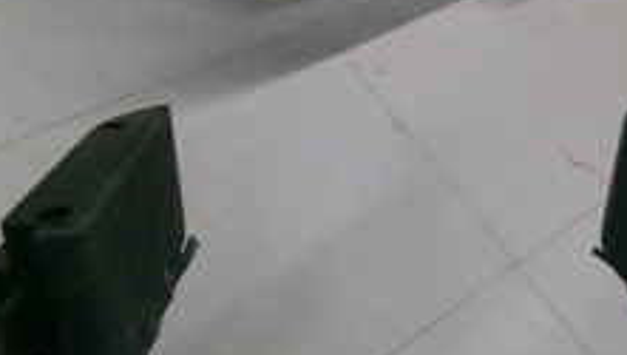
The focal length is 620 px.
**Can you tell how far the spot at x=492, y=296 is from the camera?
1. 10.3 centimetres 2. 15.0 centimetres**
2.

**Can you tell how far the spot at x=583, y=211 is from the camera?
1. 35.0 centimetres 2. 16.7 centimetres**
2.

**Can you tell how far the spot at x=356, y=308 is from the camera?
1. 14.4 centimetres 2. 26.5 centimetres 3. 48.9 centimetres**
1.

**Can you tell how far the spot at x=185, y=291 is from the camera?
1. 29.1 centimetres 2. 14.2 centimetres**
2.

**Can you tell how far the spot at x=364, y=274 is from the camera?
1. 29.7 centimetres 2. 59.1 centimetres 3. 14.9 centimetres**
3.

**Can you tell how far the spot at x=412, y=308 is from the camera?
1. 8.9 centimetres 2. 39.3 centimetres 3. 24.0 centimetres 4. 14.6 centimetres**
4.

